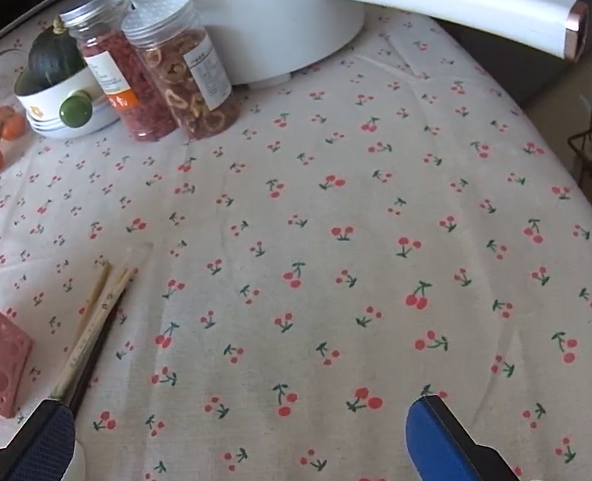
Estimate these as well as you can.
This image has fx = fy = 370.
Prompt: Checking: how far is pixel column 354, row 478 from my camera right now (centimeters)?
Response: 18.4

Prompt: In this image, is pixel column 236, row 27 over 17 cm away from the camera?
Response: yes

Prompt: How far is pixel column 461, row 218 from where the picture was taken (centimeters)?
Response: 26.3

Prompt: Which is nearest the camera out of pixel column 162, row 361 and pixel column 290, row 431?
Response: pixel column 290, row 431

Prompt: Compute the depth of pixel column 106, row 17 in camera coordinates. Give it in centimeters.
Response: 29.9

